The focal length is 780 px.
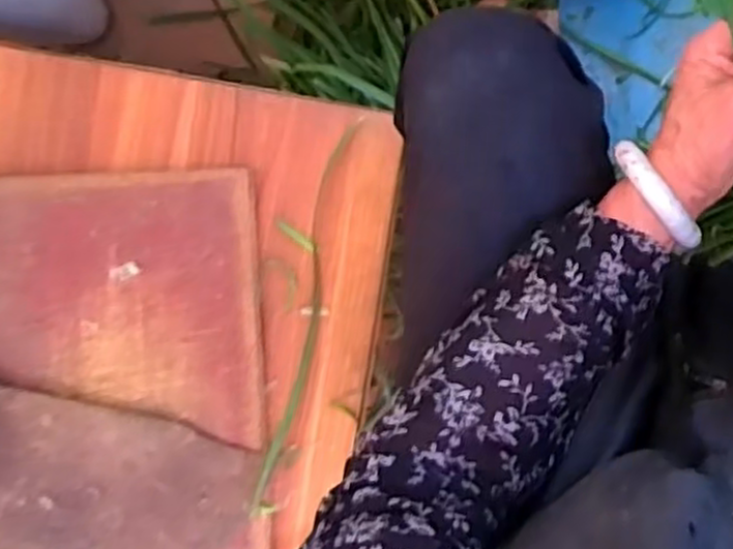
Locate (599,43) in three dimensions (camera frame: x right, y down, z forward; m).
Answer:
(0.258, -0.258, 0.825)

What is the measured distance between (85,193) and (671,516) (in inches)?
21.18

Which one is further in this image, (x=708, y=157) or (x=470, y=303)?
(x=470, y=303)

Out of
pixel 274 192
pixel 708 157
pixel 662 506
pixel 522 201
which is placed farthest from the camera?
pixel 274 192

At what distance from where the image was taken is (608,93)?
814mm

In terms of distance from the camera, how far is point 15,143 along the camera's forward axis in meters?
0.750

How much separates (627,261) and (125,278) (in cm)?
43.2

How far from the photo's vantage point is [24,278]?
0.729m

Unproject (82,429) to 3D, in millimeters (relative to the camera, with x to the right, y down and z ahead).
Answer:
(-206, 116, 698)

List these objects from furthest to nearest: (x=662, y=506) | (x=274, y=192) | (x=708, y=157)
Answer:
(x=274, y=192) → (x=708, y=157) → (x=662, y=506)

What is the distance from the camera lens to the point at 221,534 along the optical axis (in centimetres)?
67.5

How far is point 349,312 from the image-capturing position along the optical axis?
64.7cm

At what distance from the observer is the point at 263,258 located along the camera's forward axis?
0.655 m

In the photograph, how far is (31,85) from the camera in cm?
72.8

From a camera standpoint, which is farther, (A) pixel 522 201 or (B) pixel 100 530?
(B) pixel 100 530

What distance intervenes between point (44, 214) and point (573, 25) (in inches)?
21.25

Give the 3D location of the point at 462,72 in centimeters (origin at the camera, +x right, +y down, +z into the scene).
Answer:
(5.2, -10.9, 41.8)

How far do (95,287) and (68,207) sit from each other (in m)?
0.067

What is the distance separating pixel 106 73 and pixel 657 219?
1.595 ft

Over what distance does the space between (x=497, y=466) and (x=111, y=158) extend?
1.479ft

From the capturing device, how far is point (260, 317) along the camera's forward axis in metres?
0.660

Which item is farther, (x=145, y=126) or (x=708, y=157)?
(x=145, y=126)

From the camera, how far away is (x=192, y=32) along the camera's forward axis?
1044 millimetres
